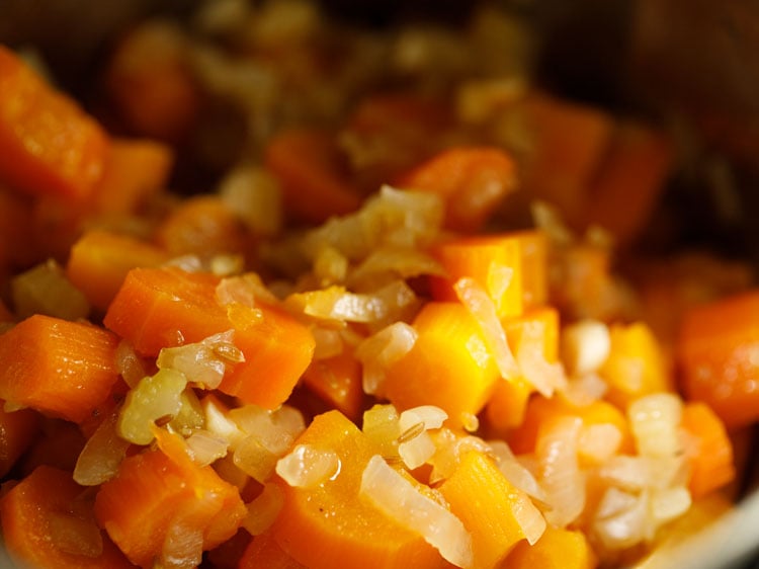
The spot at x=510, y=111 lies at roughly 19.1 cm from the camera.
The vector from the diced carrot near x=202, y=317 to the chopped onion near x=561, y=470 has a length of 4.3 cm.
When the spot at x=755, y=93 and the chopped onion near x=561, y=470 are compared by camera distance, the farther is the spot at x=755, y=93.
